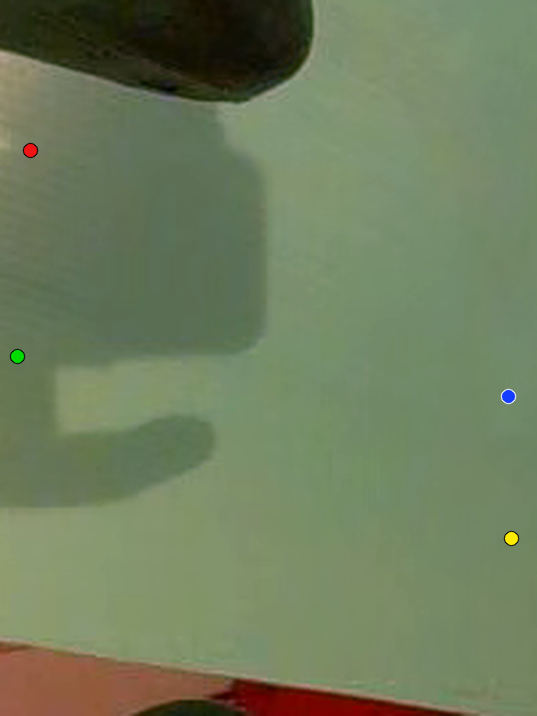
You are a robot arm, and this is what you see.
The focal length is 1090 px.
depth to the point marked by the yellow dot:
32.3 cm
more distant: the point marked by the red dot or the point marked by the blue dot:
the point marked by the blue dot
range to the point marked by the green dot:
24.2 cm
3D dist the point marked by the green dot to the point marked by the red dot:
4.5 cm
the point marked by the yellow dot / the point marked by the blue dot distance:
4.6 cm
